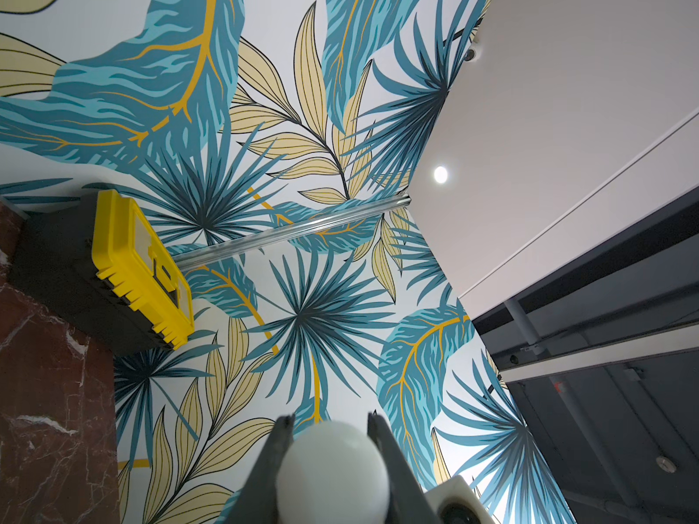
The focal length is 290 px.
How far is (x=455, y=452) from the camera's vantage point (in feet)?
2.481

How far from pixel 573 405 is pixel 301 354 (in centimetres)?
229.0

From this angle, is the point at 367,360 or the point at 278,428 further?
the point at 367,360

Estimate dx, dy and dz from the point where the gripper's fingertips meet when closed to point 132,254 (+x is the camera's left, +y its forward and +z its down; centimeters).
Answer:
(37.4, 39.0, -6.2)

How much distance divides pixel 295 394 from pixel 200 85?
670 millimetres

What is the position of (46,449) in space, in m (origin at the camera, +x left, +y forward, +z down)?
(0.474, 0.422, 0.273)

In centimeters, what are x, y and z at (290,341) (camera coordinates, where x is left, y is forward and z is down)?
(16.6, 80.4, 20.6)

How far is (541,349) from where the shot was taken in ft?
7.628

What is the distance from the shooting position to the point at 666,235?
2037mm

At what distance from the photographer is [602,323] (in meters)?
2.413

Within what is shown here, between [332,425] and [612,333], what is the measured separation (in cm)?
312.0

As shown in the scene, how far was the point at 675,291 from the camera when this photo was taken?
189.3 centimetres

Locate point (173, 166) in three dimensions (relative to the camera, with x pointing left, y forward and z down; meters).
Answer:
(0.369, 0.584, -0.187)

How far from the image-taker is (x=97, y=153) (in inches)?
19.50

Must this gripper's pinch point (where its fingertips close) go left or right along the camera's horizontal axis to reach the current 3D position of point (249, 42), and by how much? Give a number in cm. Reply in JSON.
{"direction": "left", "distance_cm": 15.7}

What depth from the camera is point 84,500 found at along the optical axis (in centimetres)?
47.3

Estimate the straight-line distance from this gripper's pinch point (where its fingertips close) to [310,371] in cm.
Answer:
72.6

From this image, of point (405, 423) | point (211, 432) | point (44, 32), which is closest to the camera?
point (44, 32)

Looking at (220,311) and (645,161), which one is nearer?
(220,311)

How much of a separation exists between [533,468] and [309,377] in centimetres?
59.8

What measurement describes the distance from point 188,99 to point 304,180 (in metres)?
0.348

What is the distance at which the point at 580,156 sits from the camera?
1.596 meters

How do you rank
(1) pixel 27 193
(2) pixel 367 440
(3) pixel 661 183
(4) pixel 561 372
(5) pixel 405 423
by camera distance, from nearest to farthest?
1. (2) pixel 367 440
2. (1) pixel 27 193
3. (5) pixel 405 423
4. (3) pixel 661 183
5. (4) pixel 561 372

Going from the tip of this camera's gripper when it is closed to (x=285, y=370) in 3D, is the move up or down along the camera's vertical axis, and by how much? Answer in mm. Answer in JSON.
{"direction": "down", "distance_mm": 220}

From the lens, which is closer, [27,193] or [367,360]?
[27,193]

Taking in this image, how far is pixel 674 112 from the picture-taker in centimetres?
126.1

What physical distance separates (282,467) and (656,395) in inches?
139.52
